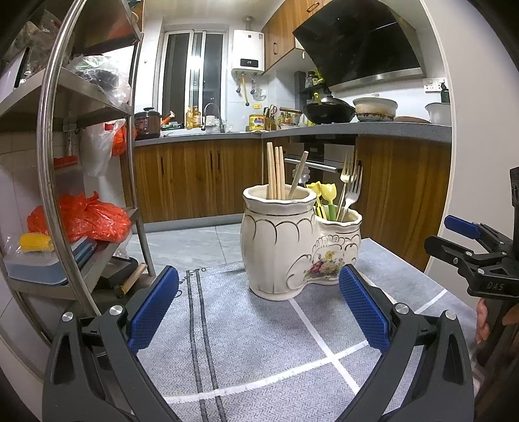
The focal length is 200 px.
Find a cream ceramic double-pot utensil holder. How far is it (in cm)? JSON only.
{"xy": [291, 248], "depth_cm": 20.5}
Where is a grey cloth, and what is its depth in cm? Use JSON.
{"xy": [256, 339], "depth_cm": 18.1}
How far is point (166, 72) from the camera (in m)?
1.699
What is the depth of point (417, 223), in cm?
44.2
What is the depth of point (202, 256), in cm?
127.6
